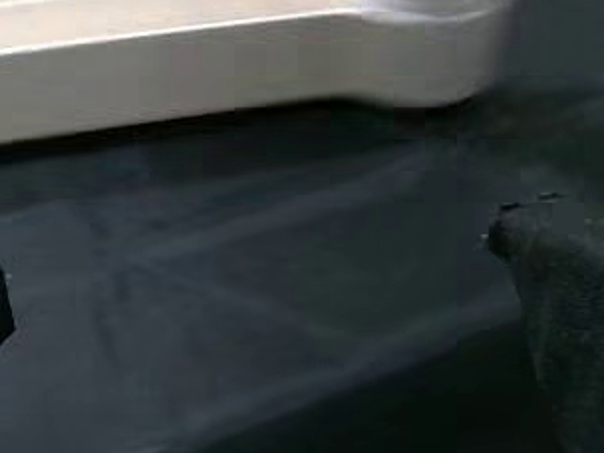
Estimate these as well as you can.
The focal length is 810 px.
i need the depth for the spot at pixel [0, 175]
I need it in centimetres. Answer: 26.6 centimeters.
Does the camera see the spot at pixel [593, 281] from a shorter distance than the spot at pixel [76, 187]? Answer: Yes.
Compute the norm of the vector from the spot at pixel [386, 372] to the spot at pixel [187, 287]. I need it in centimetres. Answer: 6.0 centimeters.
